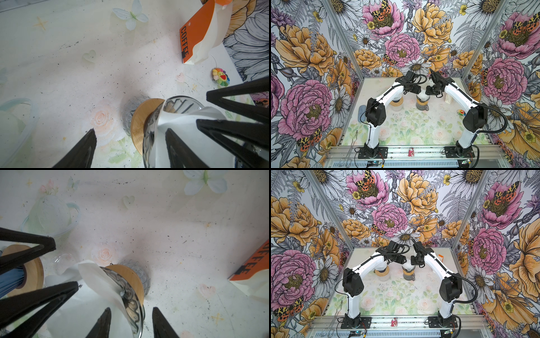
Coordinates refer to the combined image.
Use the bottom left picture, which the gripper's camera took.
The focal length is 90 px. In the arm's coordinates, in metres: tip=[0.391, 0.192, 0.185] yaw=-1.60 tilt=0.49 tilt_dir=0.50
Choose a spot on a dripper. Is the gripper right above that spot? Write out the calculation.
Dripper: at (131, 301)
Where the gripper would land: (133, 306)
Error right in the picture ≈ -0.002 m
Error up in the picture ≈ 0.006 m
Picture right, in the arm's axes = (cos(yaw), sin(yaw)) = (cos(-1.60), sin(-1.60)) = (-0.029, -1.000)
Picture up, in the arm's axes = (-sin(yaw), cos(yaw)) = (1.000, -0.029)
Move = error right · picture right + error up · picture up = -0.002 · (-0.029, -1.000) + 0.006 · (1.000, -0.029) = (0.006, 0.002) m
New position = tip + move = (0.391, 0.192) + (0.006, 0.002) = (0.397, 0.194) m
Length of the move = √(0.006² + 0.002²) = 0.006 m
Lined up (within 0.02 m)? 0.006 < 0.02, so yes
